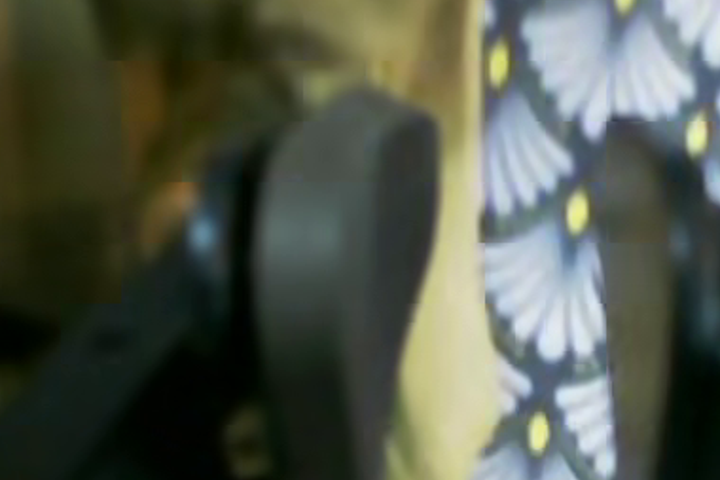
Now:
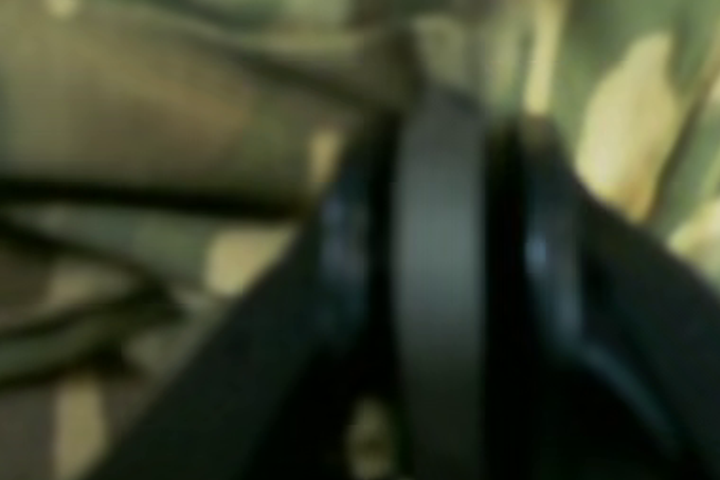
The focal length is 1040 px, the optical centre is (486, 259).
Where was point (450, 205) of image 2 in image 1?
moved
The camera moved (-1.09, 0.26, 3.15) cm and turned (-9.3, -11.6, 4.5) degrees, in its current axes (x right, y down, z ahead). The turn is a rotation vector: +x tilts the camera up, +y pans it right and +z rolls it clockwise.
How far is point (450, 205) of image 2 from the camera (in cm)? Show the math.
Same point in image 1: it moved, so can't triangulate
Depth ≈ 9.2 cm
